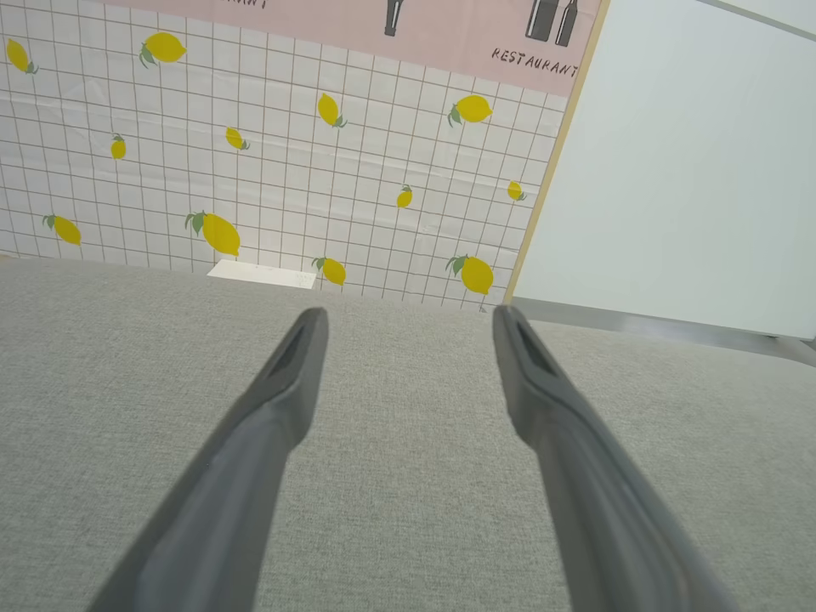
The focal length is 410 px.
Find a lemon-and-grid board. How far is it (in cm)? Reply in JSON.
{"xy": [166, 141], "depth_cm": 82.3}
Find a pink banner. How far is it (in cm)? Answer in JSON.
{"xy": [506, 41], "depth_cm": 76.3}
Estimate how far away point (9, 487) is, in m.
0.20
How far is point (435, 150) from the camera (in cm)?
84.7
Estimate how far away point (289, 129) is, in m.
0.82
